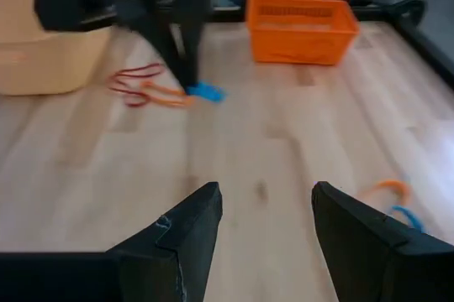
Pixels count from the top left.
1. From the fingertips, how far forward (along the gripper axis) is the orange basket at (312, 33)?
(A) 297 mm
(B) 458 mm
A
